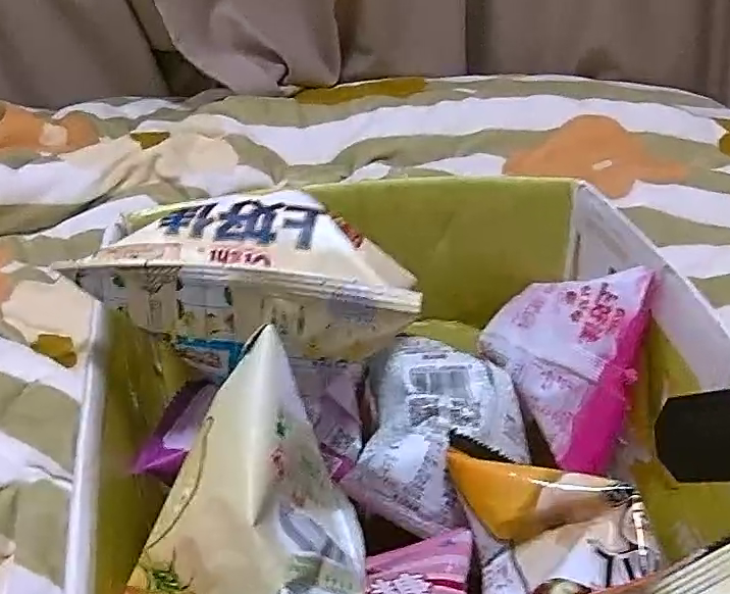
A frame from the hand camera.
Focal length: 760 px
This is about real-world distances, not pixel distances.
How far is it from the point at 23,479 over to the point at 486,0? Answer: 123.9 cm
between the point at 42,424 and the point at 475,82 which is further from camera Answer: the point at 475,82
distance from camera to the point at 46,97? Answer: 135.4 cm
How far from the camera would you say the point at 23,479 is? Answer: 56.0 cm
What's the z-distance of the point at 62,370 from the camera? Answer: 66.0 cm
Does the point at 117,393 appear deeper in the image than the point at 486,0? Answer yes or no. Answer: no
